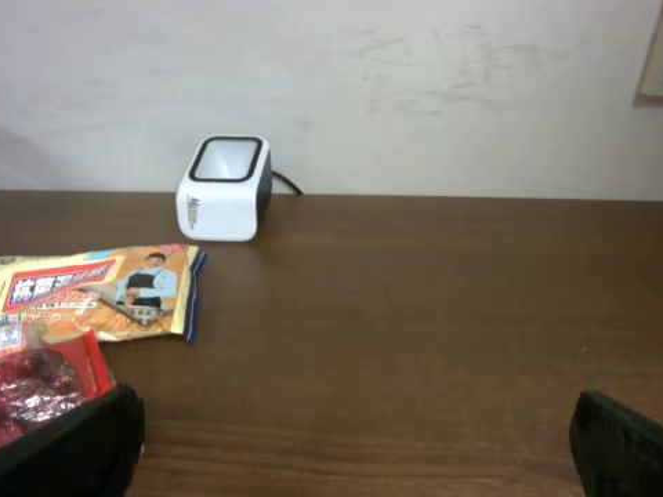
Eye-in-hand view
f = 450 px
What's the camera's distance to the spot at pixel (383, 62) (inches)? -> I'd say 21.4 in.
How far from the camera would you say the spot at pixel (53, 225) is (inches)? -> Roughly 22.3 in.
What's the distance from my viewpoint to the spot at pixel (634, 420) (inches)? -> It's roughly 2.9 in from the lens.
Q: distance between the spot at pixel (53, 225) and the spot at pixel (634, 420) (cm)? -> Close to 63.2 cm.
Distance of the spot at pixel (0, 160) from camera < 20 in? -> No.
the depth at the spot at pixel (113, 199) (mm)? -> Depth: 636 mm.
